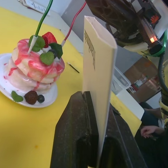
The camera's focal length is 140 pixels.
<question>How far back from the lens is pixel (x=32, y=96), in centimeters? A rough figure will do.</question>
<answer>Around 19 centimeters</answer>
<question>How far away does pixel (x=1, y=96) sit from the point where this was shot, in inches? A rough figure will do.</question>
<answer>Around 7 inches</answer>
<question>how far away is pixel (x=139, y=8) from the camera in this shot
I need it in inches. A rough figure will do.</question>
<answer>Around 6 inches</answer>
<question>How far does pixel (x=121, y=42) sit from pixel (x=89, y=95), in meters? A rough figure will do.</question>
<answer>Around 0.16 meters</answer>
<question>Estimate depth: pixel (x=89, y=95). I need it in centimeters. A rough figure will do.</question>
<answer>Around 8 centimeters</answer>
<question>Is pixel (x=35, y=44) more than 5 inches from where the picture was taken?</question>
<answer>Yes</answer>
